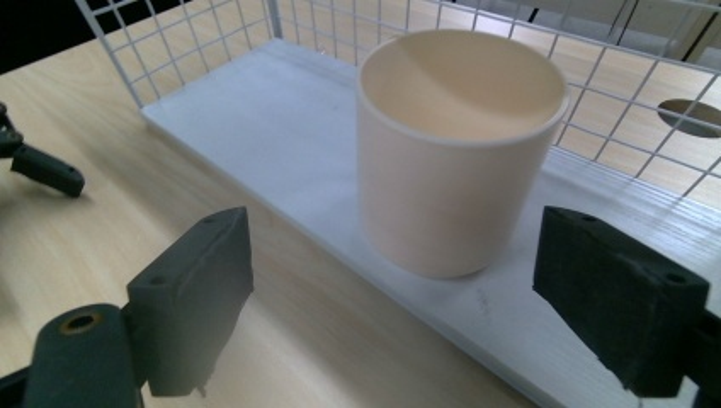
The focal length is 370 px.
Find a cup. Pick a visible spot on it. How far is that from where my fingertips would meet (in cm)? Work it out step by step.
Where the fingertips would meet: pixel (389, 225), depth ~ 11.2 cm
Cup: pixel (461, 94), depth ~ 18.3 cm
Ahead = object depth - fingertip depth = 18.3 - 11.2 = 7.1 cm
Right of the fingertips ~ 4.2 cm
Down from the fingertips ~ -6.1 cm
Straight-line distance = sqrt(ahead**2 + right**2 + down**2) = sqrt(7.1**2 + 4.2**2 + (-6.1)**2) = 10.3 cm
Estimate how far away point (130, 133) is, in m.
0.308
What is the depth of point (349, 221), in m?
0.216
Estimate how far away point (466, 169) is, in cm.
12.7
